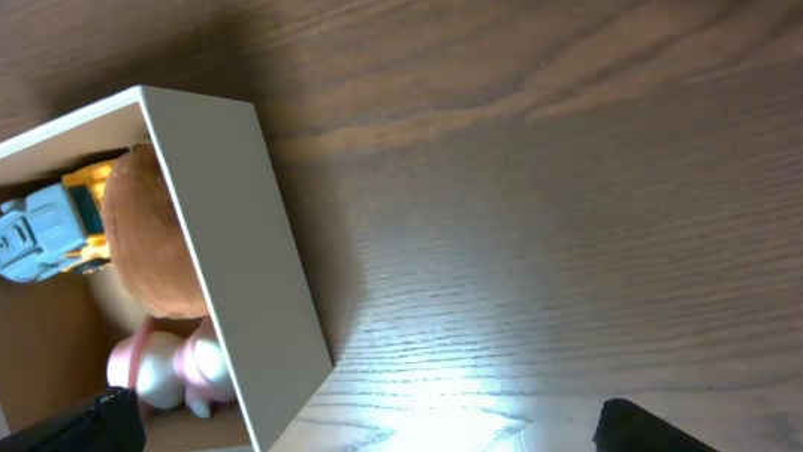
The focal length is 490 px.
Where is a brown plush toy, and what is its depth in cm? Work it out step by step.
Pixel: (141, 225)
Edge pixels: (118, 160), (171, 316)
Size in pixels = √((171 − 118)² + (316 − 160)²) = 165 px
Real size ≈ 9.0 cm
Depth = focal length × real size / size in pixels = 490 × 9.0 / 165 = 26.7 cm
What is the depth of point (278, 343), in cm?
28.2
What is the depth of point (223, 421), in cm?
30.1
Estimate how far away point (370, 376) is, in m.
0.327
